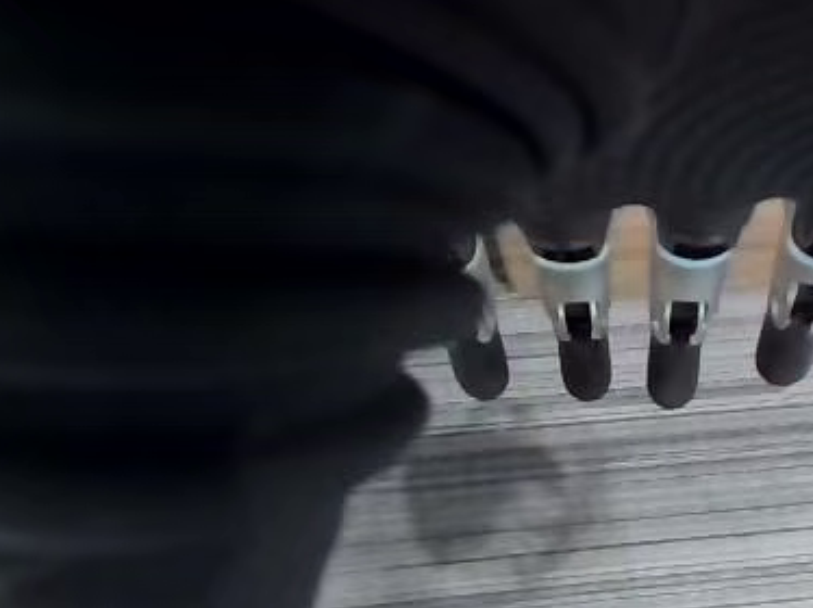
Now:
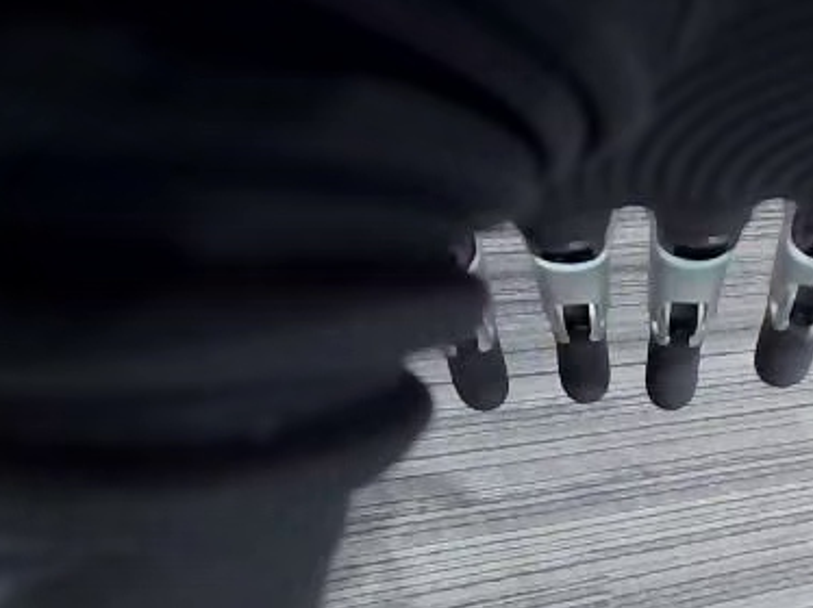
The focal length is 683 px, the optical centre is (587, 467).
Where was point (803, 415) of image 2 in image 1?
out of view
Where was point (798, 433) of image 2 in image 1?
out of view
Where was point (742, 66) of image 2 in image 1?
on the gripper
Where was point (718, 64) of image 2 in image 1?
on the gripper
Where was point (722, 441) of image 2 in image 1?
out of view
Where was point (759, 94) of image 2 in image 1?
on the gripper
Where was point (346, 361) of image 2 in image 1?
on the gripper
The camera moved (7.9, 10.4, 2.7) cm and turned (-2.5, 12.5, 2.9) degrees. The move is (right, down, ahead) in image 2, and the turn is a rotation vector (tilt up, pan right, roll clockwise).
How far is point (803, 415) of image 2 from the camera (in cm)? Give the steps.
In image 1: out of view, so can't triangulate
Estimated depth ≈ 64.2 cm
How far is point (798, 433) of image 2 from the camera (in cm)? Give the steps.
In image 1: out of view, so can't triangulate
Estimated depth ≈ 63.8 cm
